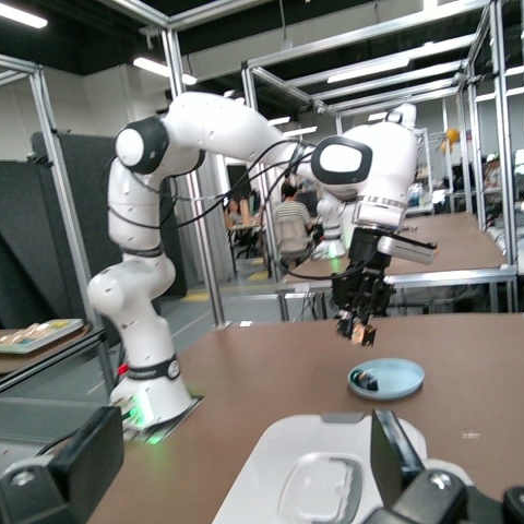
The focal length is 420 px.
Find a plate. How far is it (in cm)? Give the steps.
Location: (385, 379)
Edges: (347, 379), (423, 379)
Apparent span = 423 − 347 = 76 px
Actual span ≈ 18.3 cm
Distance from the camera = focal length × actual span / apparent span = 420 × 18.3 / 76 = 101.1 cm
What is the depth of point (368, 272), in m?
0.743
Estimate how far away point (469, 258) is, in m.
2.291
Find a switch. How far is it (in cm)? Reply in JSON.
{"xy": [357, 331], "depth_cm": 76.8}
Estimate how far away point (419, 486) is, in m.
0.102
